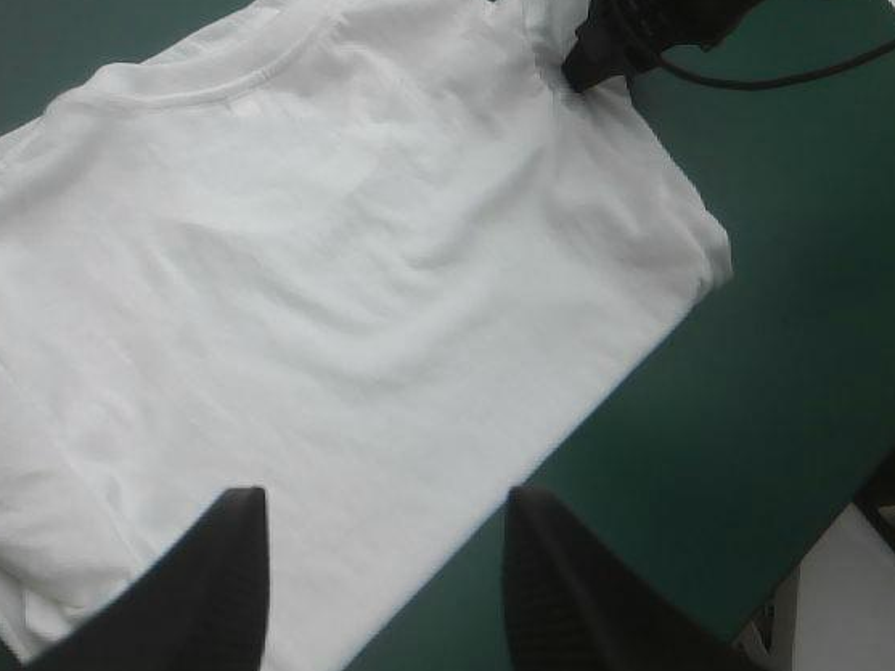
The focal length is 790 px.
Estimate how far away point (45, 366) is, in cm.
37.1
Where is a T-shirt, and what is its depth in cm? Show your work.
Pixel: (330, 257)
Opposite edges: (66, 93), (494, 508)
Apparent size = sqrt((494 - 66)**2 + (508 - 93)**2) = 596 px
True size ~ 31.3 cm
Depth = focal length * true size / apparent size = 790 * 31.3 / 596 = 41.5 cm
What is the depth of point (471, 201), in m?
0.469
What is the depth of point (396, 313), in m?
0.433
